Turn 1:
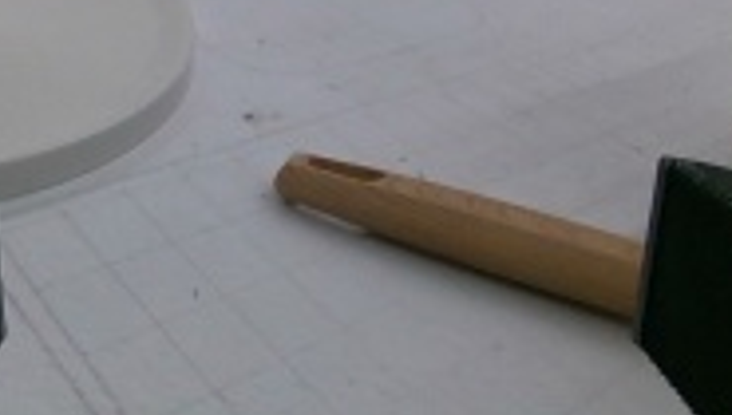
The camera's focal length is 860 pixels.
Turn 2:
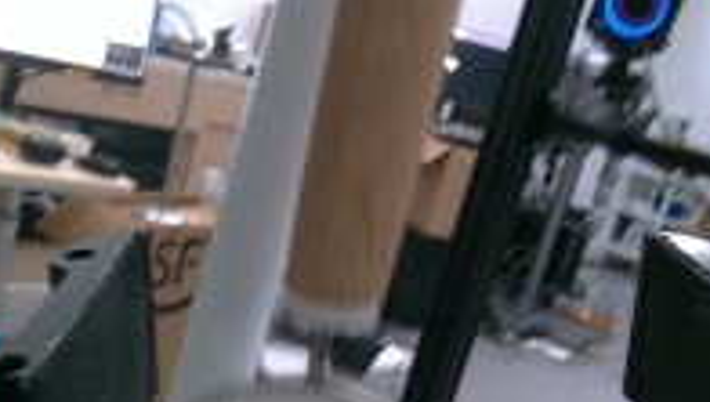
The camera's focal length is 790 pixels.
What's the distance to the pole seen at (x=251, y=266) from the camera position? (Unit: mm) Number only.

176

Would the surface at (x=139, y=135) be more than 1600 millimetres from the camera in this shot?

yes

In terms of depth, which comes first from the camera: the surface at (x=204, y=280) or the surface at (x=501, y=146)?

surface at (x=204, y=280)

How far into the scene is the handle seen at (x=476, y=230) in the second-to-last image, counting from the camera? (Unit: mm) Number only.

238

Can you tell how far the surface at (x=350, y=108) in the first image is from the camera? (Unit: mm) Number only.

306

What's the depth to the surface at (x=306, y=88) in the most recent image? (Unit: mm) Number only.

172

